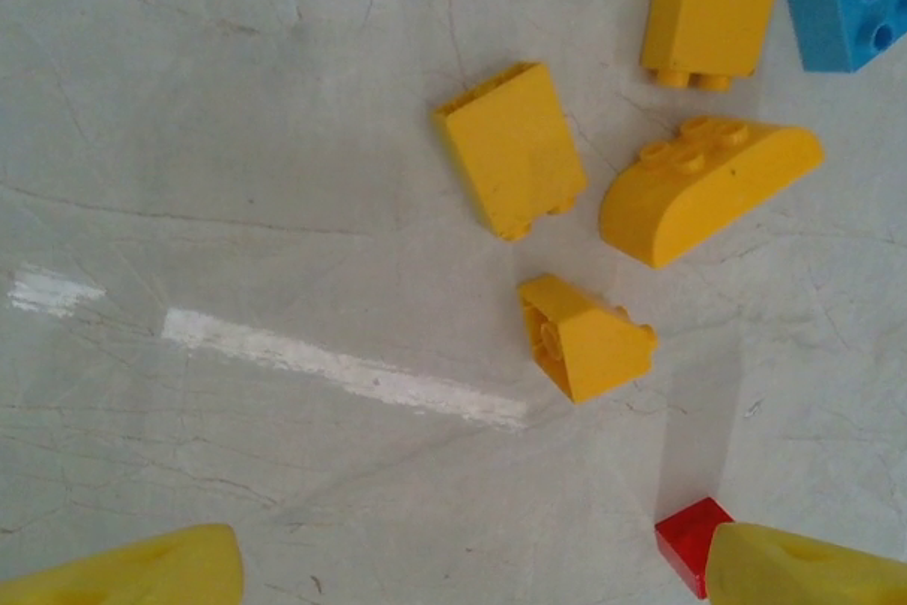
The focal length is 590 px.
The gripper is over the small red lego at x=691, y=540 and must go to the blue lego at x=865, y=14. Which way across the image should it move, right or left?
right
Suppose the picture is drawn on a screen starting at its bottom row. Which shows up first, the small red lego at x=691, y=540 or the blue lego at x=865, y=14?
the small red lego
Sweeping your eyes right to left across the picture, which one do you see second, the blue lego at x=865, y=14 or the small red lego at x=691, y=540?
the small red lego
